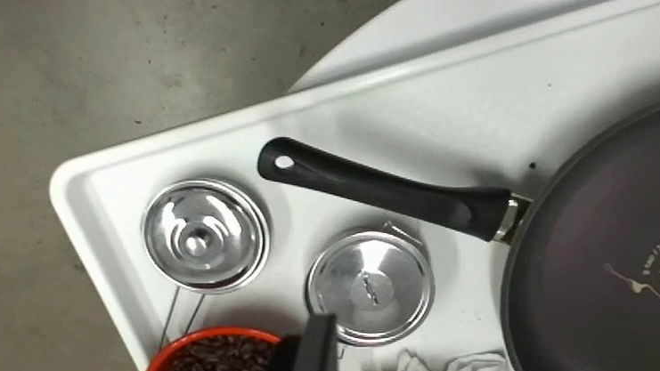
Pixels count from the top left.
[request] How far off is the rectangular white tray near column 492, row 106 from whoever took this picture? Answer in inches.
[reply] Approx. 19.6 in.
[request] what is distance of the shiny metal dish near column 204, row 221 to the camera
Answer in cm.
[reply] Approx. 49.8 cm.
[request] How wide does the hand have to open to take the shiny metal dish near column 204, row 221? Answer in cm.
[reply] Approx. 9.6 cm.
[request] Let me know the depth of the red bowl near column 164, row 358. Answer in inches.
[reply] Approx. 20.7 in.
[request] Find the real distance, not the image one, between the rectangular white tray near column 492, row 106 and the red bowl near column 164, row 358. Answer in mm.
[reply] Approx. 326 mm.
